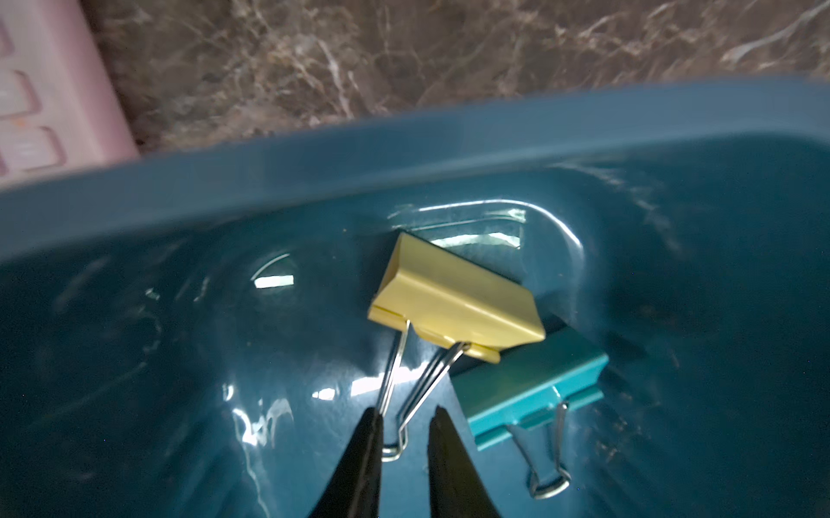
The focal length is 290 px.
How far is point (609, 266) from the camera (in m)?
0.094
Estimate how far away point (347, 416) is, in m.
0.109
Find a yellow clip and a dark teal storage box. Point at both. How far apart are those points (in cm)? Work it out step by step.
Yellow clip: at (456, 301), depth ≈ 8.4 cm
Dark teal storage box: at (263, 371), depth ≈ 10.0 cm
Difference across the image ≈ 6.8 cm
Depth difference = 10.0 − 8.4 = 1.6 cm
Straight-line distance = √(difference across the image² + depth difference²) = √(6.8² + 1.6²) = 7.0 cm
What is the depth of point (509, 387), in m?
0.101
